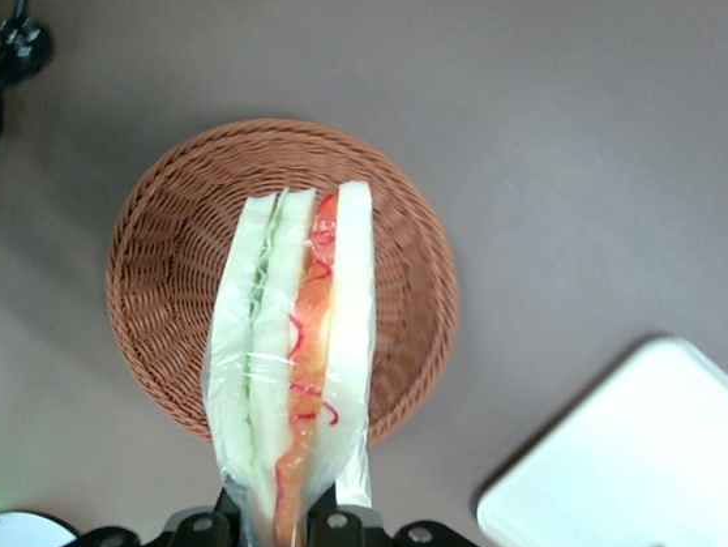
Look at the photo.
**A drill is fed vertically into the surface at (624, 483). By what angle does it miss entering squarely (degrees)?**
1

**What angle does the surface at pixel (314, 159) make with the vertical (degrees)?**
29

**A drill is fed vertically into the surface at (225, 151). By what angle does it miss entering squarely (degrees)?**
60

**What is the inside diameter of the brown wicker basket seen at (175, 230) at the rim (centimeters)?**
26.4

